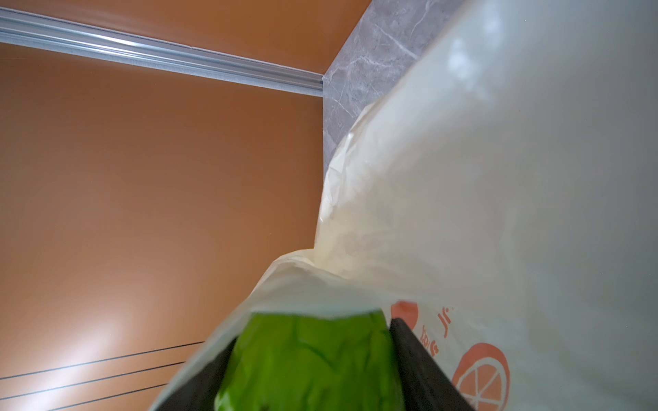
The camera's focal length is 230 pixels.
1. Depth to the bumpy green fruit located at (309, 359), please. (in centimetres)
~6.6 cm
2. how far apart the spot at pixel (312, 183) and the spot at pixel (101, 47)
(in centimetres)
~54.0 cm
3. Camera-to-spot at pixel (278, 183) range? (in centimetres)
~62.1 cm
